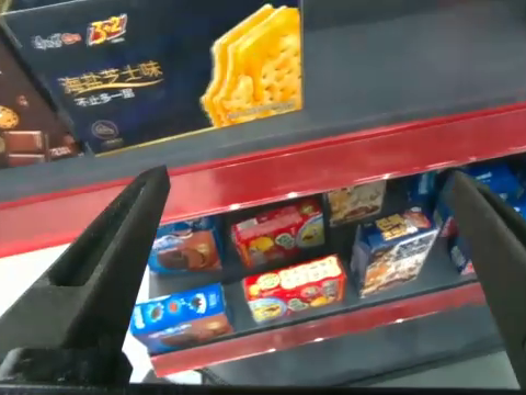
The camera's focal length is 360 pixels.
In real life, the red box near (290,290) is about 14.8 cm long.
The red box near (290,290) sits 52.4 cm from the camera.
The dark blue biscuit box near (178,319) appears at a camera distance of 50.1 cm.
